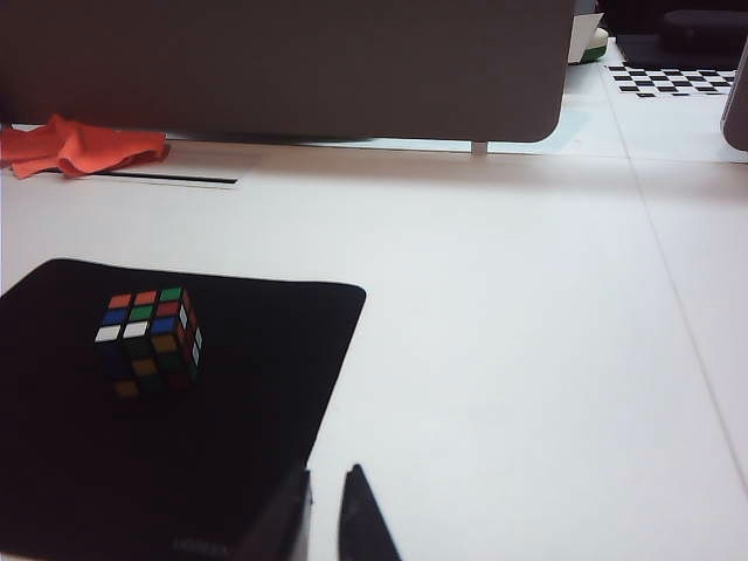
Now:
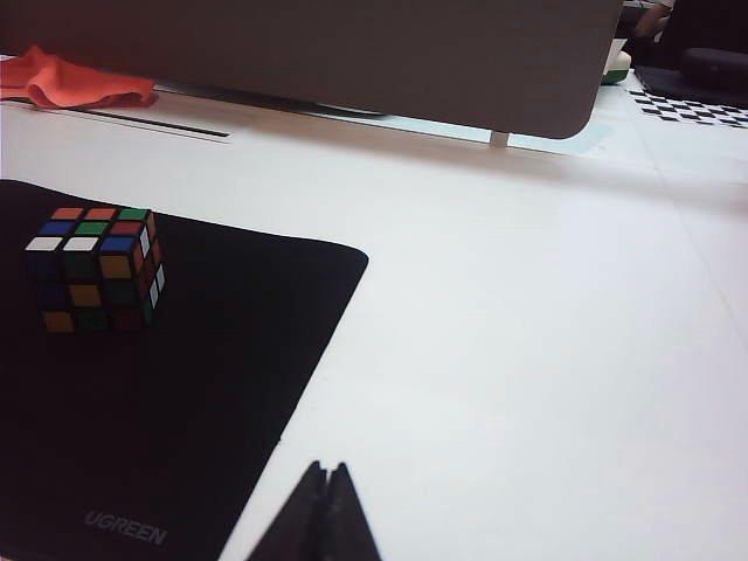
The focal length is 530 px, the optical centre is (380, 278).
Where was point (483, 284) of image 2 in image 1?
[464, 305]
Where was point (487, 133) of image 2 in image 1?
[468, 144]
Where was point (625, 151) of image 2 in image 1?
[600, 141]
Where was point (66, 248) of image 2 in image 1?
[125, 335]
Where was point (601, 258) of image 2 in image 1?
[568, 265]
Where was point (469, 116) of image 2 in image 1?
[449, 131]
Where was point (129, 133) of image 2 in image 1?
[150, 192]
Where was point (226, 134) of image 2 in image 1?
[234, 180]
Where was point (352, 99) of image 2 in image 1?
[342, 129]
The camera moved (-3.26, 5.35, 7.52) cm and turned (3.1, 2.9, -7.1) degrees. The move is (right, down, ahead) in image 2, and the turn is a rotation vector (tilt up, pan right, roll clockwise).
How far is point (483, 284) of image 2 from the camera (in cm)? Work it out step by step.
In image 1: (464, 305)
Lens distortion: small
With the camera's turn undone = (464, 305) rotated by (-3.1, -2.9, 7.1) degrees = (431, 342)
Parallax in y = 342 − 284 = 58 px
Pixels from centre = 342 − 278 = 64 px
Depth = (focal length × move down − pixels from centre × move ahead) ÷ parallax = (530 × 5.35 − 64 × 7.52) ÷ 58 = (2835.5 − 481.28) ÷ 58 = 2354.22 ÷ 58 = 40.6 cm
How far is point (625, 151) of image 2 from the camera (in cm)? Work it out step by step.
In image 1: (600, 141)
Lens distortion: small
With the camera's turn undone = (600, 141) rotated by (-3.1, -2.9, 7.1) degrees = (580, 199)
Parallax in y = 199 − 151 = 48 px
Pixels from centre = 199 − 278 = -79 px
Depth = (focal length × move down − pixels from centre × move ahead) ÷ parallax = (530 × 5.35 − (-79) × 7.52) ÷ 48 = (2835.5 − (-594.08)) ÷ 48 = 3429.58 ÷ 48 = 71.4 cm
